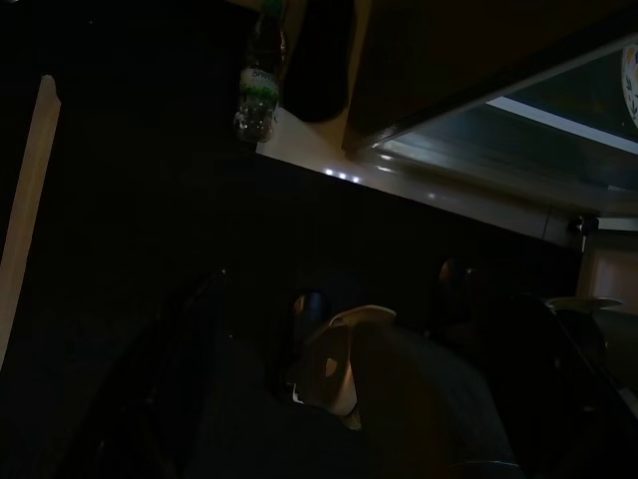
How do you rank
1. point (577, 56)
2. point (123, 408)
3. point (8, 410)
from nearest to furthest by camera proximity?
point (123, 408)
point (577, 56)
point (8, 410)

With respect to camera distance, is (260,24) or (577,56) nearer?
(577,56)

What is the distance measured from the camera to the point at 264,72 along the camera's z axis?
51.3 cm

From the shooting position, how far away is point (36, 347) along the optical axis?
521 mm

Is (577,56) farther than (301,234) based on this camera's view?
No

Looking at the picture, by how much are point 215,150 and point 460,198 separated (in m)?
0.387

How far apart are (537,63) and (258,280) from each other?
463 mm

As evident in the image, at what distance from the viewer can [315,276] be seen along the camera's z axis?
62.2 cm

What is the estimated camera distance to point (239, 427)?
0.600 meters

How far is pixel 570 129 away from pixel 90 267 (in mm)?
571

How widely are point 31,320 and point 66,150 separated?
8.75 inches

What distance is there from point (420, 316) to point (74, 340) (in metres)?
0.499

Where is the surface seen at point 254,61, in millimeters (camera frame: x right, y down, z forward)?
(-88, -225, 511)

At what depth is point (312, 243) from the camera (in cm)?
61.8

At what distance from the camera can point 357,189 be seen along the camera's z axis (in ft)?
2.064

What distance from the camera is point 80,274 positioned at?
530 millimetres

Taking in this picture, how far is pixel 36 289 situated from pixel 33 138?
190mm

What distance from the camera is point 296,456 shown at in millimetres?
622

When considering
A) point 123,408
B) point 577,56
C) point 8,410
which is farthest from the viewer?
point 8,410

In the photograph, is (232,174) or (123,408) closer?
(123,408)

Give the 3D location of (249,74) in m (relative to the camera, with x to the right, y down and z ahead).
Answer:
(-0.093, -0.207, 0.508)

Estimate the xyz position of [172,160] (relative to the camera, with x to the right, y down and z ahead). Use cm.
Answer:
(-20.6, -10.8, 55.3)

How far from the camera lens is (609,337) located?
0.350 metres
